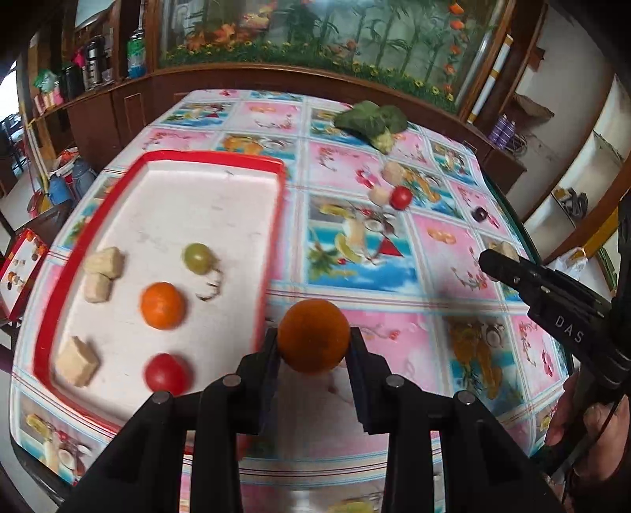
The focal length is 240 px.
Input: Which one's nearer, the green grape or the orange fruit seen at (x=314, y=332)? Reply in plain English.
Output: The orange fruit.
Input: Do you know how wide the orange fruit seen at (x=314, y=332) is? Reply in plain English.
Output: It measures about 31 mm.
Input: need distance the orange fruit seen at (x=314, y=332) to the green grape seen at (x=200, y=261)
Reply in plain English.
Output: About 128 mm apart.
